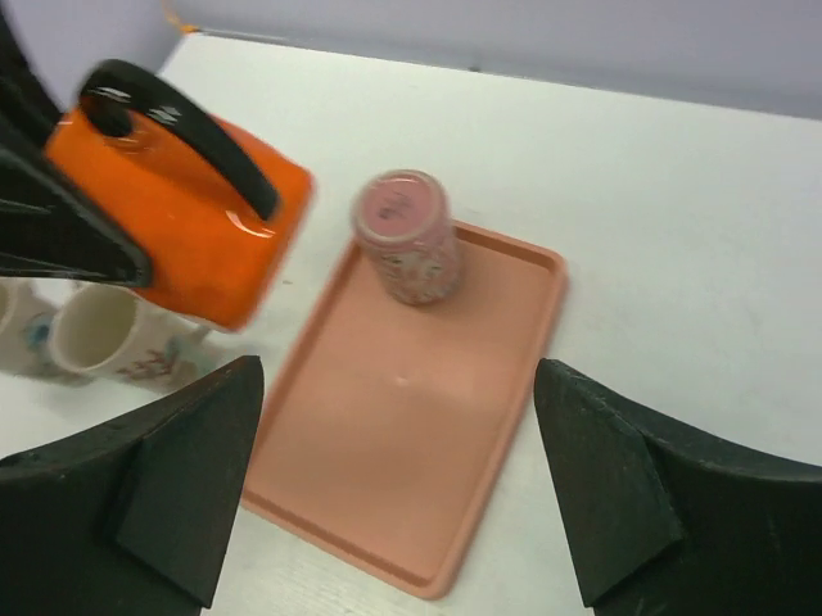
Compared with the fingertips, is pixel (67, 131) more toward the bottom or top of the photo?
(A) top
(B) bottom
A
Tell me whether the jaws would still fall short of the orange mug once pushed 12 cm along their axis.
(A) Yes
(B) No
B
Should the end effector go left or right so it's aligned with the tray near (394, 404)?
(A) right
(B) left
B
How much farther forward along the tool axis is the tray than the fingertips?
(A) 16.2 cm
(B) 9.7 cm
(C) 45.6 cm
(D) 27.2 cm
A
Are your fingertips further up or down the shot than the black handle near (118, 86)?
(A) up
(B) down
B
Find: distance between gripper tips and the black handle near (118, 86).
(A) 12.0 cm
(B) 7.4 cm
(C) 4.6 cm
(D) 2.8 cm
A
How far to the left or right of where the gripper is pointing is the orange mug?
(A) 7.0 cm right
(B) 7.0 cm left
B
